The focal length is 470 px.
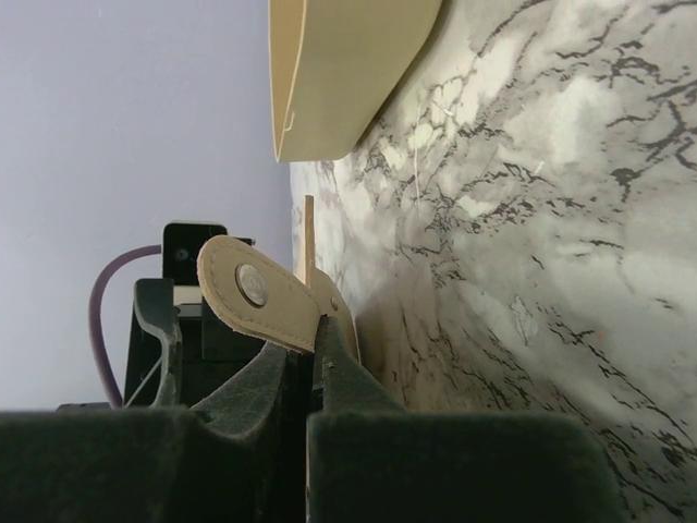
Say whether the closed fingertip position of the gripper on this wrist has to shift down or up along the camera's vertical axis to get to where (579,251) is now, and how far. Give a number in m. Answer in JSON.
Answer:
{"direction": "up", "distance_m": 0.022}

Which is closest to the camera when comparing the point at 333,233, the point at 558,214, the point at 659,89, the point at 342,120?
the point at 659,89

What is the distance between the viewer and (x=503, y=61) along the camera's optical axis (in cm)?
11.4

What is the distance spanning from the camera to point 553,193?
0.10 meters

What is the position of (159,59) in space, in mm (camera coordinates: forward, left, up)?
(670, 273, 291)

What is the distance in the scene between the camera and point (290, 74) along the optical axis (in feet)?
0.95

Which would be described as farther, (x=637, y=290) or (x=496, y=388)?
(x=496, y=388)

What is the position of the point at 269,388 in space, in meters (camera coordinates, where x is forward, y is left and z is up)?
(0.086, 0.014, -0.023)

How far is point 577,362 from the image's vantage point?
9.4 centimetres

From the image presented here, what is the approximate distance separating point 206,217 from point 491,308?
2.186 feet

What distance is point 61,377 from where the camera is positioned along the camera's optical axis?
2.464ft

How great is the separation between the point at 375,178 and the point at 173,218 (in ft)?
1.86

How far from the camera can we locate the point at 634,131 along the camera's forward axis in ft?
0.26

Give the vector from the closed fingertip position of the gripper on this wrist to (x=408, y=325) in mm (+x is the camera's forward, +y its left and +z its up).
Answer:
(47, -35, -6)

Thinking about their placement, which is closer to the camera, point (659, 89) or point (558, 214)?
point (659, 89)

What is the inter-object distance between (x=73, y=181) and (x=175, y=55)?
0.789 ft

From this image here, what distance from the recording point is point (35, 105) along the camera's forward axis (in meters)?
0.65

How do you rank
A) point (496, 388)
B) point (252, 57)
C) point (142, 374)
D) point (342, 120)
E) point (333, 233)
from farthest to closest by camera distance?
point (252, 57), point (333, 233), point (142, 374), point (342, 120), point (496, 388)

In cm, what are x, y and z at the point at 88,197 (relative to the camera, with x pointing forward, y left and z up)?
(69.5, 39.2, 9.6)

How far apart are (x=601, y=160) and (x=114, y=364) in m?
0.82

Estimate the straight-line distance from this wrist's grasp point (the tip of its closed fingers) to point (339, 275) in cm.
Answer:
19.4

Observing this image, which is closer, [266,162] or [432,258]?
[432,258]

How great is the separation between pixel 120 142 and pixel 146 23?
0.17 metres

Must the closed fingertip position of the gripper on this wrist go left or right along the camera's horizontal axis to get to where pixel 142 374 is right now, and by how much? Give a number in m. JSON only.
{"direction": "left", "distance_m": 0.092}

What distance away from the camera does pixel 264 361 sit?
3.96 inches

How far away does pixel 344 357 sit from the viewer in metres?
0.10

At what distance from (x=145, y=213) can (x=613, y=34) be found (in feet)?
2.40
